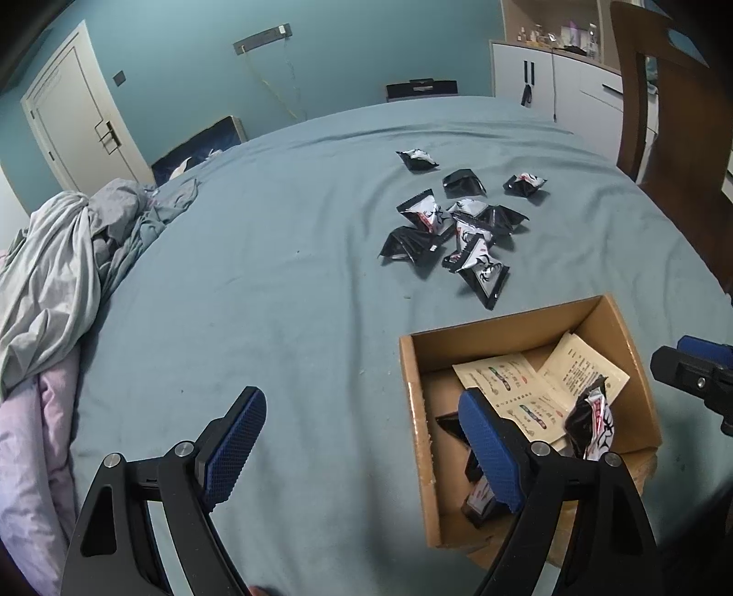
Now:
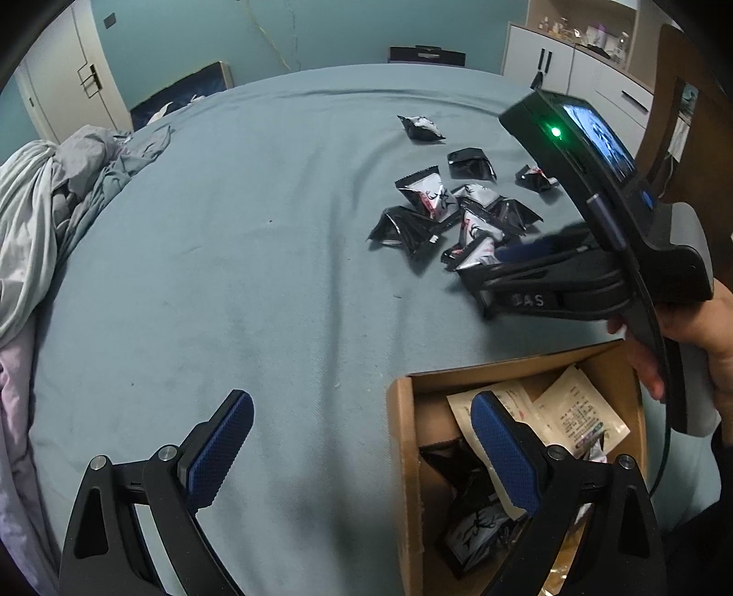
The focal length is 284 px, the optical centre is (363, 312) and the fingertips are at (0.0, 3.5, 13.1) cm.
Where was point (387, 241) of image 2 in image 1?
[395, 256]
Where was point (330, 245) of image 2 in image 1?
[349, 265]
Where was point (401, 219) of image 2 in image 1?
[405, 236]
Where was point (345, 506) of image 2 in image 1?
[376, 478]
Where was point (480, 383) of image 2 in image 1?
[483, 354]
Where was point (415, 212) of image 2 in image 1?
[416, 229]
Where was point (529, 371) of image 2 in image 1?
[527, 340]
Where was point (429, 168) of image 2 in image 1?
[424, 192]
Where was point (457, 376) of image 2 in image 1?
[458, 339]
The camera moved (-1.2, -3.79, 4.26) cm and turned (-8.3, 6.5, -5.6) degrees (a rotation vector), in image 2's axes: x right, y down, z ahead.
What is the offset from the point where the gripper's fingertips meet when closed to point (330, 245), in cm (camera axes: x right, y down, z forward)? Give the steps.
In image 1: (349, 265)
Lens distortion: small
Without the rotation = (349, 265) rotated by (8.3, -6.5, 5.6) degrees = (322, 218)
Shift in y = 218 - 245 = -27 px
Pixels from centre = 218 - 312 = -94 px
Depth = (focal length · move down - pixels from centre · move ahead) / shift = (284 · (-3.79) - (-94) · 4.26) / (-27) = (-1076.36 - (-400.44)) / (-27) = -675.92 / (-27) = 25.0 cm
Right of the camera ≈ -3.0 cm
Down from the camera ≈ -6.1 cm
From the fingertips = (right, down, depth) - fingertips = (-3.0, -6.1, 25.0) - (0.0, 3.5, 13.1) = (-3.0, -9.6, 11.9) cm
Is that point where the fingertips would close? no
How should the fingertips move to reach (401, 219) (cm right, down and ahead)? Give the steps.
In image 1: (405, 236)
Lens distortion: small
Without the rotation = (405, 236) rotated by (8.3, -6.5, 5.6) degrees = (383, 194)
Shift in y = 194 - 219 = -25 px
Pixels from centre = 194 - 312 = -118 px
Depth = (focal length · move down - pixels from centre · move ahead) / shift = (284 · (-3.79) - (-118) · 4.26) / (-25) = (-1076.36 - (-502.68)) / (-25) = -573.68 / (-25) = 22.9 cm
Right of the camera ≈ 3.3 cm
Down from the camera ≈ -7.8 cm
From the fingertips = (right, down, depth) - fingertips = (3.3, -7.8, 22.9) - (0.0, 3.5, 13.1) = (3.3, -11.3, 9.8) cm
Is that point where the fingertips would close? no
